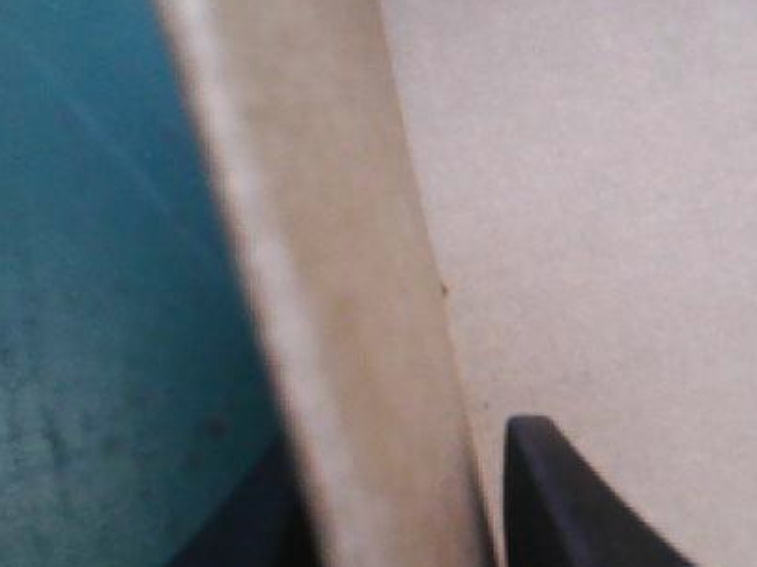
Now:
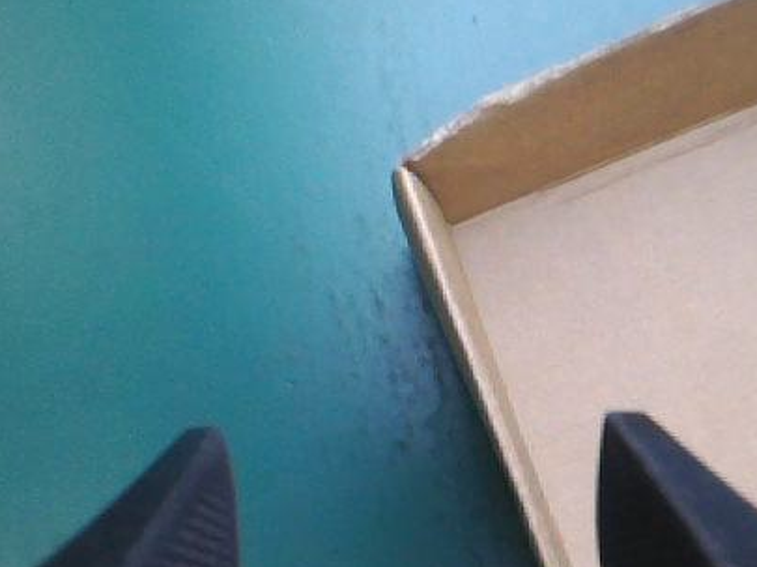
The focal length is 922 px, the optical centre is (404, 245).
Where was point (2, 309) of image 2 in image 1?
out of view
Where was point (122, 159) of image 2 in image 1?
out of view
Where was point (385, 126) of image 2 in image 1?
out of view
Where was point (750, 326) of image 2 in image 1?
out of view
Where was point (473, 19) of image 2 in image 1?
out of view
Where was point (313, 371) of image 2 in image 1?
[43, 222]
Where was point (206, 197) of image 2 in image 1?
out of view
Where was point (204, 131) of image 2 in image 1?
out of view
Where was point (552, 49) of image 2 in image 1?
out of view
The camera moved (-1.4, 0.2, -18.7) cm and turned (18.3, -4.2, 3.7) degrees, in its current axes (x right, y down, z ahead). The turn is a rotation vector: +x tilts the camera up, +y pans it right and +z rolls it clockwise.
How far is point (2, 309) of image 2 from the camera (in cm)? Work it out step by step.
In image 1: out of view, so can't triangulate
Depth: about 34.3 cm
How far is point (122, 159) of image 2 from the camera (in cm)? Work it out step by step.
In image 1: out of view, so can't triangulate
Depth: about 35.3 cm
